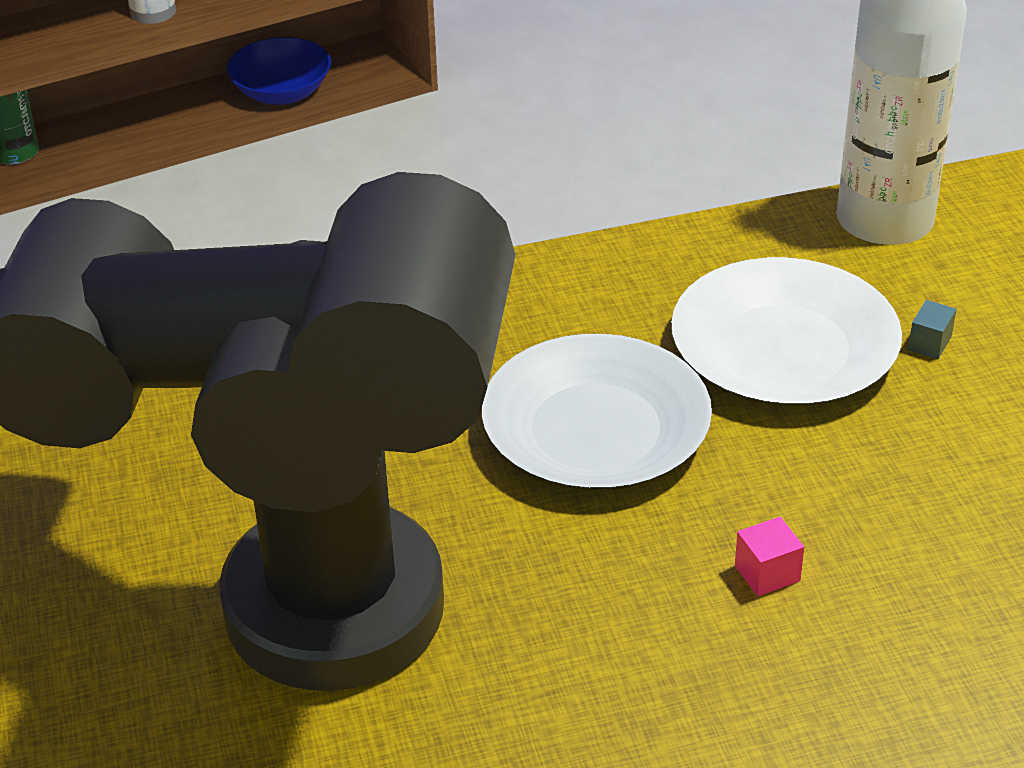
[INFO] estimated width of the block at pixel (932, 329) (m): 0.03
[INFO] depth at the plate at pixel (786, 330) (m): 1.41
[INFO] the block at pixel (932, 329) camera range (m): 1.38
